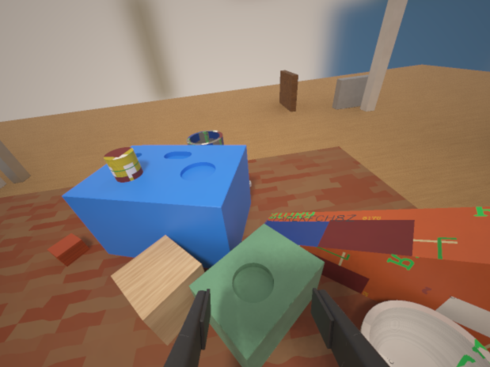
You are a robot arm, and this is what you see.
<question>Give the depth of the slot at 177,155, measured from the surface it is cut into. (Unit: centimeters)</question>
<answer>0.5</answer>
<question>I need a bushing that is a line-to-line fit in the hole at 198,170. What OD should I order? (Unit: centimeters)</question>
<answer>3.0</answer>
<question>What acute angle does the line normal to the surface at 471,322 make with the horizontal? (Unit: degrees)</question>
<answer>0</answer>
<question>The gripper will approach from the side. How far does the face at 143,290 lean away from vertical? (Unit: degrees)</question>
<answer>90</answer>
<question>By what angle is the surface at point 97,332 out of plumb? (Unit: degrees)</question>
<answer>90</answer>
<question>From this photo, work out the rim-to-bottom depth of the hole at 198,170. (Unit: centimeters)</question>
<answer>0.4</answer>
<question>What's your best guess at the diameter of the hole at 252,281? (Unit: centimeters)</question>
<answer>2.6</answer>
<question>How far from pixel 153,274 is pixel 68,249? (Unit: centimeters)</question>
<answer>12.6</answer>
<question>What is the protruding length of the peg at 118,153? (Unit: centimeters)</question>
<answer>2.1</answer>
